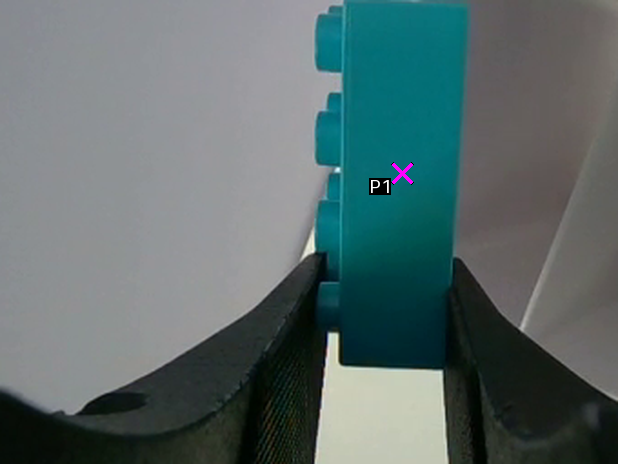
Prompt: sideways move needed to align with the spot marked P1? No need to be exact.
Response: 4 mm right

